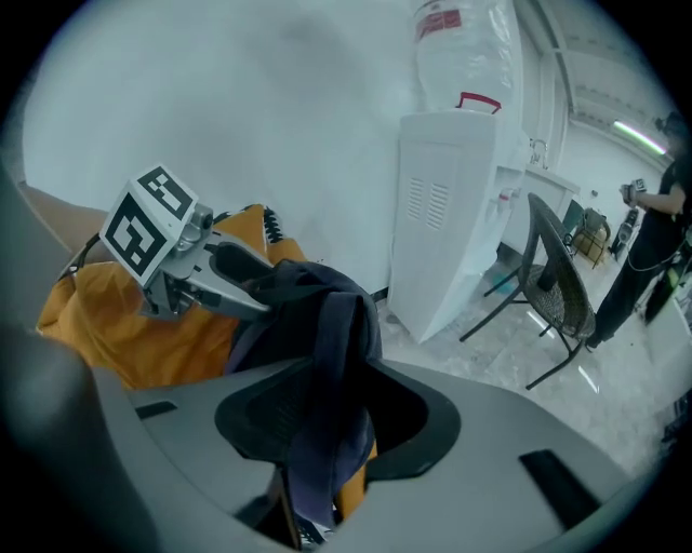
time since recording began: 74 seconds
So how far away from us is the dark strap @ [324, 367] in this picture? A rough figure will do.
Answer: 9 cm
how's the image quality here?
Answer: it's a bit soft and hazy, with strong fisheye distortion and dark corners.
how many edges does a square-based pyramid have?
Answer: a square-based pyramid has 8 edges.
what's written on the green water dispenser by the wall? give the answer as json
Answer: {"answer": null, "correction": "the water dispenser is white, not green, and no writing can be made out on its body"}
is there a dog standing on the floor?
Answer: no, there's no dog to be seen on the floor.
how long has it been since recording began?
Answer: it's been 74 seconds since recording began.
